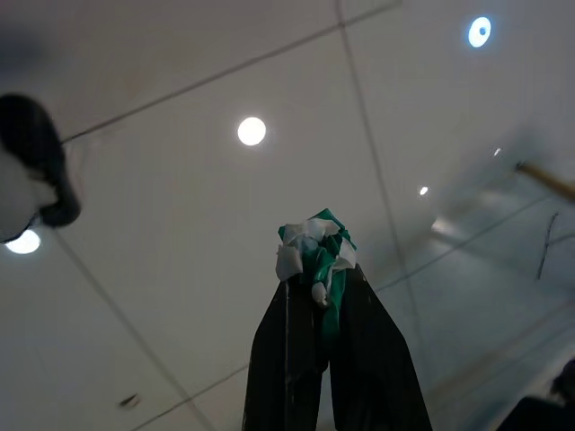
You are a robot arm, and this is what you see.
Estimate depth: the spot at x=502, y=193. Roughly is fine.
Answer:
96 centimeters
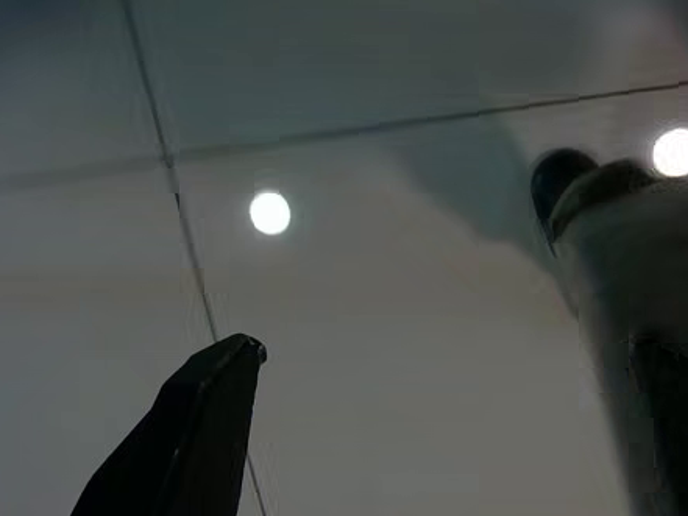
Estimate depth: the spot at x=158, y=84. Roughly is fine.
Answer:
59 centimeters
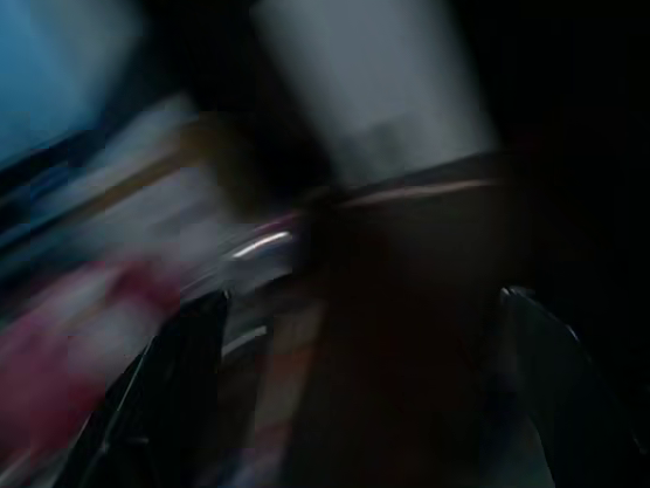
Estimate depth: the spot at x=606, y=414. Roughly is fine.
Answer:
7 centimeters
